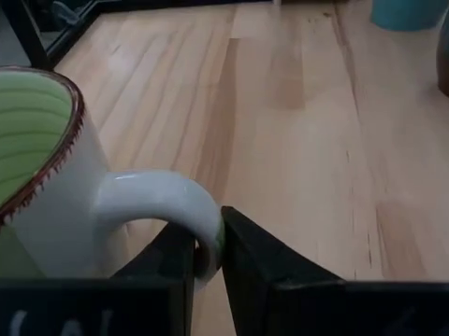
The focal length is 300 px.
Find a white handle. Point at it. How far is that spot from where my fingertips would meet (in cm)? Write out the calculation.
Where the fingertips would meet: at (211, 224), depth ≈ 11.0 cm
White handle: at (153, 194), depth ≈ 7.8 cm
Forward = object depth - fingertip depth = 7.8 - 11.0 = -3.2 cm
Right of the fingertips ≈ -1.8 cm
Down from the fingertips ≈ -1.3 cm
Distance = sqrt(forward^2 + right^2 + down^2) = sqrt((-3.2)^2 + (-1.8)^2 + (-1.3)^2) = 3.9 cm
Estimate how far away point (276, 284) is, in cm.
5.8
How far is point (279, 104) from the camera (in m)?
0.310
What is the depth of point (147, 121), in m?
0.325
